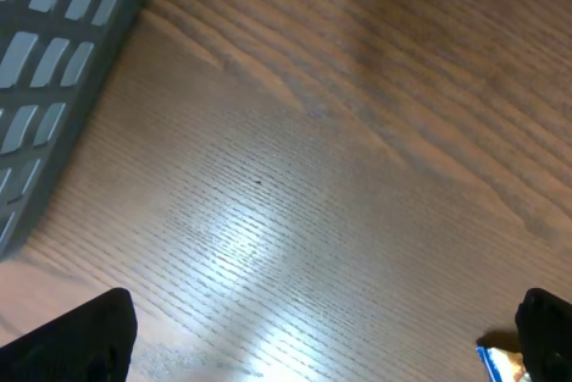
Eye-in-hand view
Describe the move, relative to the hand, that would put the fingertips at the grey slatted plastic basket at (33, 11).
[a] 11.2 centimetres left, 6.2 centimetres up, 9.4 centimetres forward [b] 11.2 centimetres right, 6.2 centimetres up, 9.4 centimetres forward [c] 11.2 centimetres right, 6.2 centimetres down, 9.4 centimetres forward [d] 11.2 centimetres left, 6.2 centimetres down, 9.4 centimetres forward
[a]
